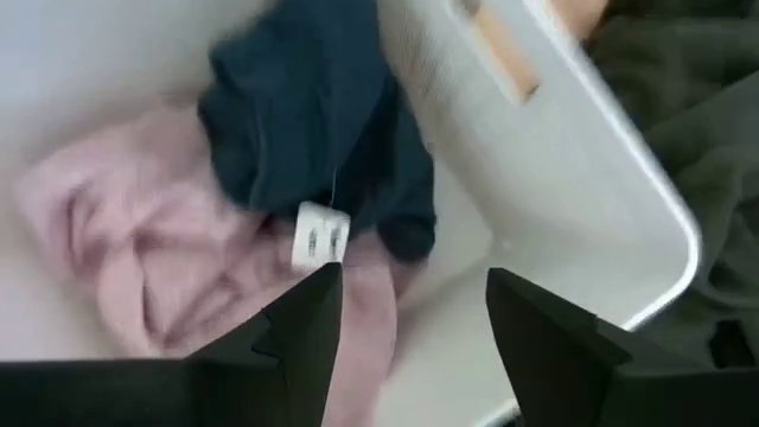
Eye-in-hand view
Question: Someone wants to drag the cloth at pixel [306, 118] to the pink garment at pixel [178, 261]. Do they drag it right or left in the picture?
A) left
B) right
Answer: A)

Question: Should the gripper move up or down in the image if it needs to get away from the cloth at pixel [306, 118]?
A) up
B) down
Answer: B)

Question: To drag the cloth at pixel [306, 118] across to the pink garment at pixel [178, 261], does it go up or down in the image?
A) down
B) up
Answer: A)

